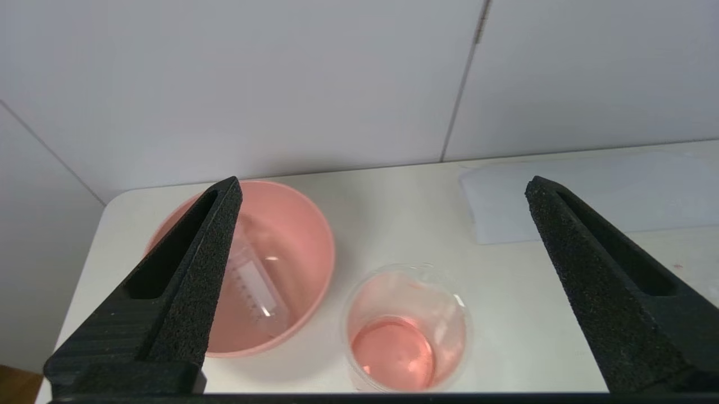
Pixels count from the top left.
Looking through the camera, the spot at x=223, y=209 is about 10.4 cm away.
The spot at x=381, y=186 lies at roughly 41.6 cm from the camera.
Comparing how far the spot at x=203, y=234 and the spot at x=72, y=120 are from the camera, the nearer is the spot at x=203, y=234.
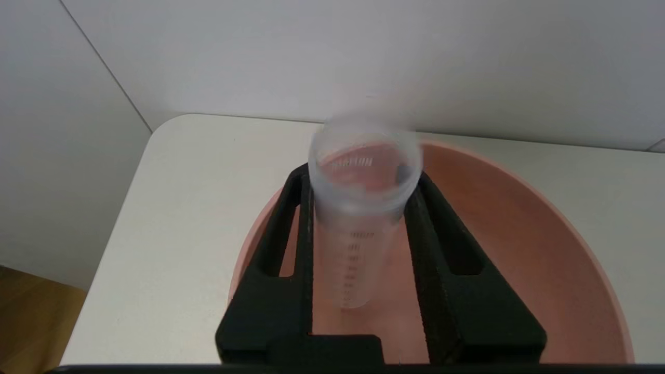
Looking through the camera, the spot at x=269, y=99 is about 23.4 cm away.
The spot at x=265, y=189 lies at roughly 22.8 cm from the camera.
Comparing how far the spot at x=221, y=68 and the spot at x=149, y=133 are from the camera, the nearer is the spot at x=221, y=68.
